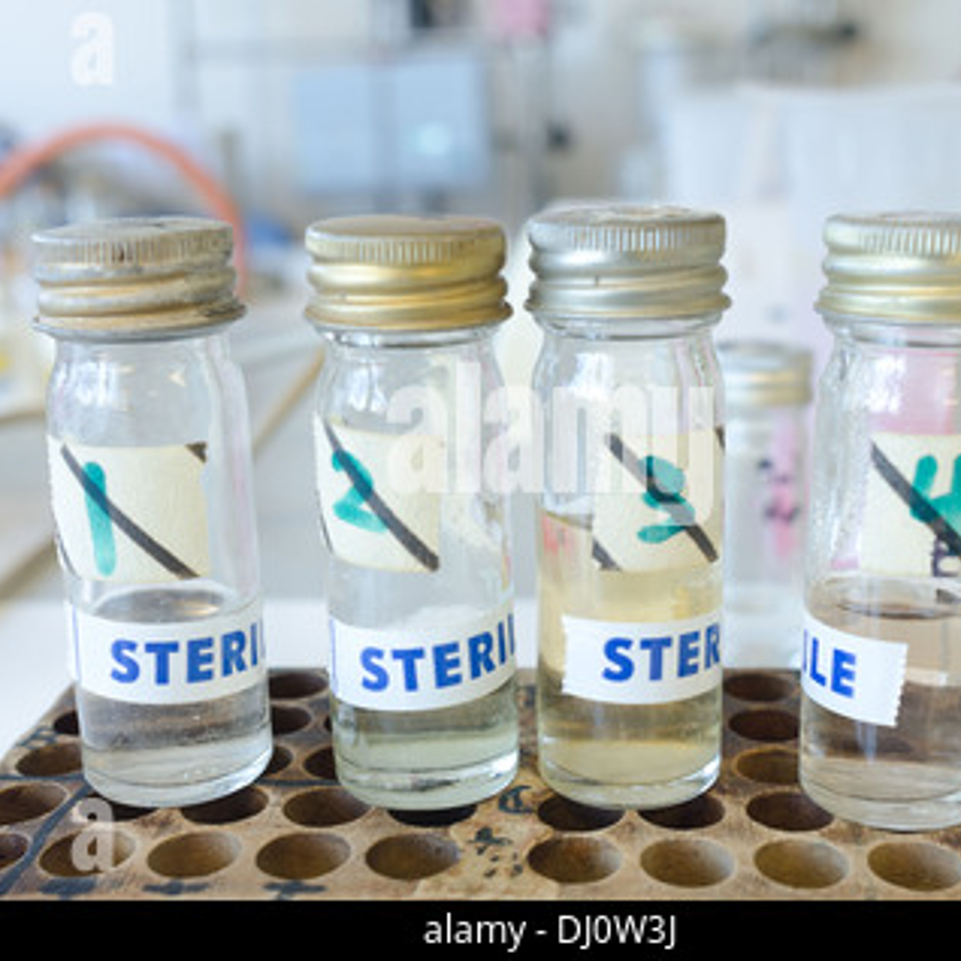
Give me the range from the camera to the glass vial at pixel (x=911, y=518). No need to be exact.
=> 27 cm
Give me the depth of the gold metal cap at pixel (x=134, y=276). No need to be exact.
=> 26 cm
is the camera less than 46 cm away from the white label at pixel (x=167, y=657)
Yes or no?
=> Yes
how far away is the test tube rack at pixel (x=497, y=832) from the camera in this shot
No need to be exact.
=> 28 cm
